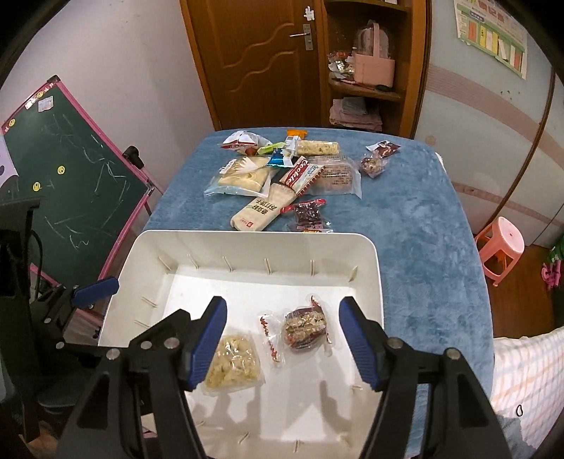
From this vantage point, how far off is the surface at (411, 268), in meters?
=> approximately 0.282 m
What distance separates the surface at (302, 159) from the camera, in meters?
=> approximately 0.386 m
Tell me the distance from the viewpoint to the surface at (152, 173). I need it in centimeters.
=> approximately 103.9 cm
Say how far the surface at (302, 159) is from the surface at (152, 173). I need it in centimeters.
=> approximately 105.9 cm
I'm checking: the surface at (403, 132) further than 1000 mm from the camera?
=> no
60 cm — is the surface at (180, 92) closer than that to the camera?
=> no
